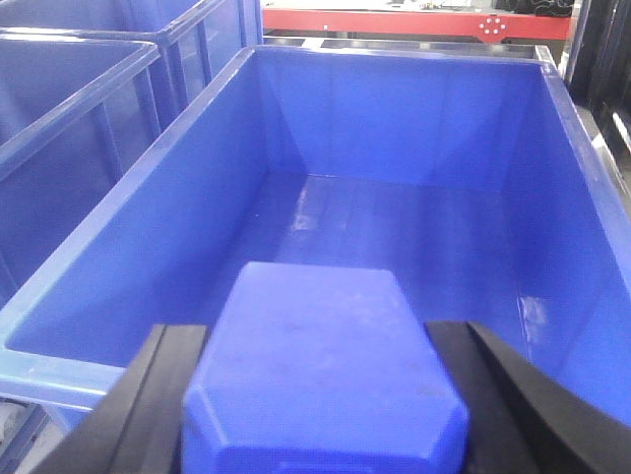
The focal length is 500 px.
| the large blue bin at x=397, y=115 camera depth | 24.1 in |
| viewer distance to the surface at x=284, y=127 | 25.6 in |
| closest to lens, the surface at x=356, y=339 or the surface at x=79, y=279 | the surface at x=356, y=339 |
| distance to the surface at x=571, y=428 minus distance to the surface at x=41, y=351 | -8.7 in |
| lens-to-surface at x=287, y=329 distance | 3.4 in |
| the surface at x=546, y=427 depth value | 2.9 in |
